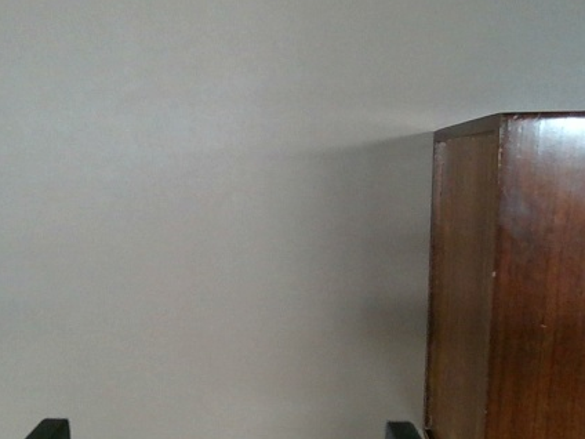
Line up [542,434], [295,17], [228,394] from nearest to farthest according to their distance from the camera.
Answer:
[542,434] → [295,17] → [228,394]

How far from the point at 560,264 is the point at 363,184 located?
24.6 cm

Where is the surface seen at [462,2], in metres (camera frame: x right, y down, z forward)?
(0.176, -0.225, 0.575)

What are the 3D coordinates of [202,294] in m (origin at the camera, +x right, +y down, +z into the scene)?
(-0.106, 0.088, 0.615)

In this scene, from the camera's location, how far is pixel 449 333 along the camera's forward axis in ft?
1.687

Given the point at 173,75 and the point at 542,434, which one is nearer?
the point at 542,434

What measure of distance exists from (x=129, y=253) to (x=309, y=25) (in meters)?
0.324

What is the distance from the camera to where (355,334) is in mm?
613

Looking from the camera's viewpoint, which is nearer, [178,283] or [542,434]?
[542,434]

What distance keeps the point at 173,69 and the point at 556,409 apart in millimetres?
488

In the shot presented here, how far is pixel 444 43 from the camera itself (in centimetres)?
57.9

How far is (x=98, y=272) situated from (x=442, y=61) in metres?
0.450

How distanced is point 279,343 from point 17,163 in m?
0.371

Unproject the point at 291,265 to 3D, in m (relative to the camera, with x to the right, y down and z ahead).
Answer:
(-0.001, 0.053, 0.608)

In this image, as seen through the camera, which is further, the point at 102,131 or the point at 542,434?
the point at 102,131

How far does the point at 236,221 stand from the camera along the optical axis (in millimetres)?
605

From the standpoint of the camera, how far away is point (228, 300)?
24.19 inches

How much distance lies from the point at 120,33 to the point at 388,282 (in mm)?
406

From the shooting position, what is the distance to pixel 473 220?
44.0 cm

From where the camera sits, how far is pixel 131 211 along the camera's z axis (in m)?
0.609

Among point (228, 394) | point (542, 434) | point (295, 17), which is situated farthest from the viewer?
point (228, 394)

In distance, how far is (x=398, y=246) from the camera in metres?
0.601

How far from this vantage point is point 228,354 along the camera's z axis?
621 mm
